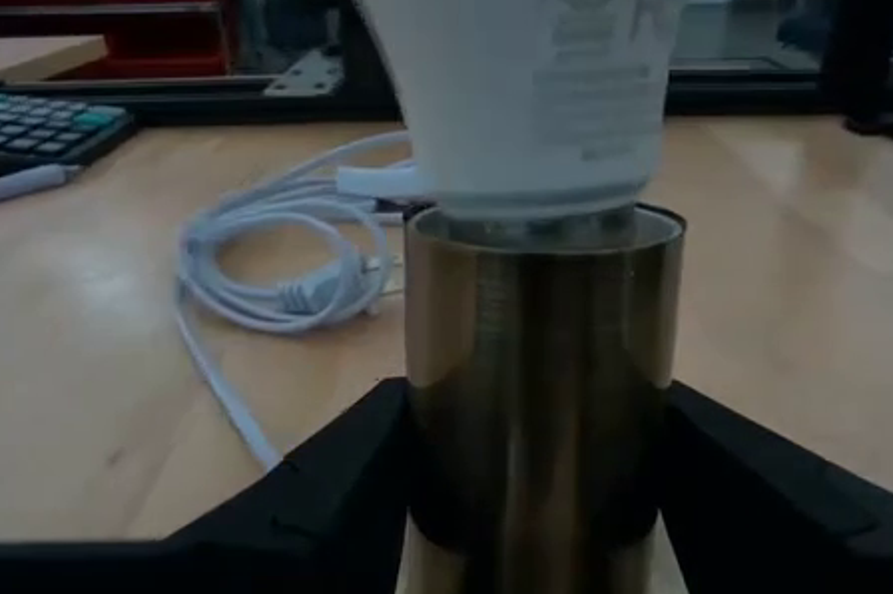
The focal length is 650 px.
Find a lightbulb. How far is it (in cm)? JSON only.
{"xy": [525, 20], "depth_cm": 6.6}
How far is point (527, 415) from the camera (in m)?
0.080
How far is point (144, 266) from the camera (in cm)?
28.7
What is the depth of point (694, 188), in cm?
36.1
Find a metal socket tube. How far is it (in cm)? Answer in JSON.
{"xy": [543, 301], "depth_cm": 7.6}
